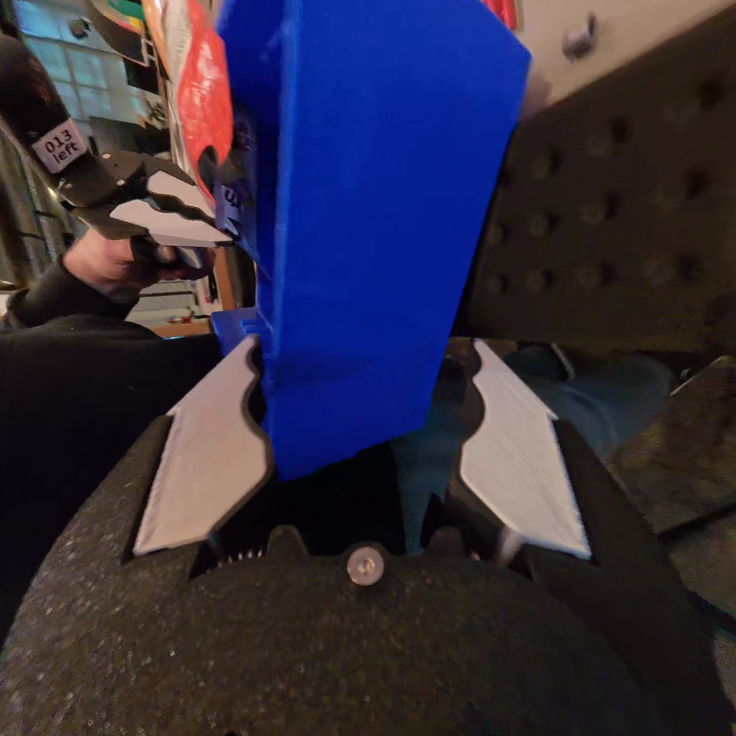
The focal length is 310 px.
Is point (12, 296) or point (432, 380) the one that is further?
point (12, 296)

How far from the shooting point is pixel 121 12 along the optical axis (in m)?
2.173

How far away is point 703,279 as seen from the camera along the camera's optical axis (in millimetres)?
95

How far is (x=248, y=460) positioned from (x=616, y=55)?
0.620 feet

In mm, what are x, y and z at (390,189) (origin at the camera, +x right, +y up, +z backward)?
(8, 65, -112)

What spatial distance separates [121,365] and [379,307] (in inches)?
9.34

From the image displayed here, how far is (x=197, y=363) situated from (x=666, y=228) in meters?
0.316

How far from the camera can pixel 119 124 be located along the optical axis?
3.833 m

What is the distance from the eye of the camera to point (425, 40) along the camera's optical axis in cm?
9.6

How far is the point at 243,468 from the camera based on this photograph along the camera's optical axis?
72 mm

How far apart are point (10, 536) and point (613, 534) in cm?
26.4

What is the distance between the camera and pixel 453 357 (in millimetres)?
230

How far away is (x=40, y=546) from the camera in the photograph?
0.546 feet

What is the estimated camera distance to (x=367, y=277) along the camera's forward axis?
12.3 centimetres

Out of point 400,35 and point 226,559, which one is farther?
point 400,35

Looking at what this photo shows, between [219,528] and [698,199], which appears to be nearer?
[219,528]

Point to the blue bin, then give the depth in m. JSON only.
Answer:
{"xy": [370, 199], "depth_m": 0.110}

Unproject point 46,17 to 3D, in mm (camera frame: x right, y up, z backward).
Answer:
(-4458, 4862, -4278)
